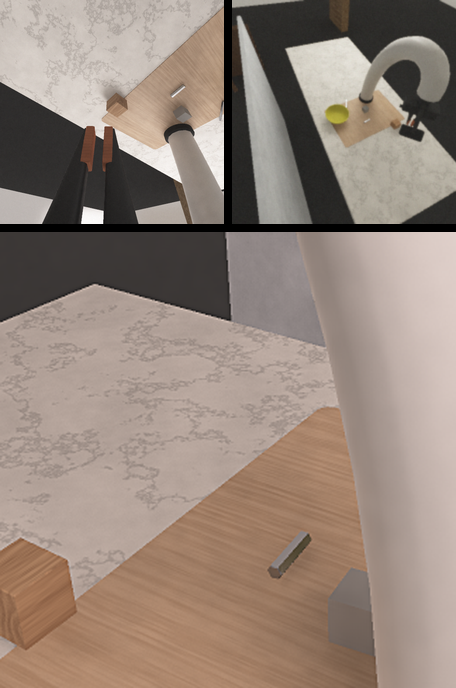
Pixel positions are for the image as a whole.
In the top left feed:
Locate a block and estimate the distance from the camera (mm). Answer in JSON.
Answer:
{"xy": [182, 114], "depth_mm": 353}

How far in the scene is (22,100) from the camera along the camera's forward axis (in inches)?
58.92

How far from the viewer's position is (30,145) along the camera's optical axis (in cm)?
210.2

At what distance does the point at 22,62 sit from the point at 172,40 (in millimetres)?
311

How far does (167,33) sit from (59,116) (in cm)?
161.4

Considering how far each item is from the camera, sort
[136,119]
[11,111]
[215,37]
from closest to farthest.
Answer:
1. [215,37]
2. [136,119]
3. [11,111]

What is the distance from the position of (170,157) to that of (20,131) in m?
1.994

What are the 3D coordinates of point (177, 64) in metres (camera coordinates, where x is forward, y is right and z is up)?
(0.291, 0.142, 0.103)

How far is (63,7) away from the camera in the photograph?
227 mm

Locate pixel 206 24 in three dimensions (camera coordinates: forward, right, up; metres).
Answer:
(0.241, 0.168, 0.156)

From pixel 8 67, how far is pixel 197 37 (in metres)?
0.395

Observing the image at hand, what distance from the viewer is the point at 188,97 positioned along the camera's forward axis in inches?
13.77

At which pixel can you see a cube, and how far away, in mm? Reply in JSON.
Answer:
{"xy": [116, 105], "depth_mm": 320}

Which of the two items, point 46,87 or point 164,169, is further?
point 164,169

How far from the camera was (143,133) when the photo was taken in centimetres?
45.1

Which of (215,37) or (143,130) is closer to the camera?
(215,37)

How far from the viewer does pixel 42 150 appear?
2.195 m

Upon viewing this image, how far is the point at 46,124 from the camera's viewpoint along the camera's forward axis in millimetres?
1764

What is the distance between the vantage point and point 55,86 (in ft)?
1.084
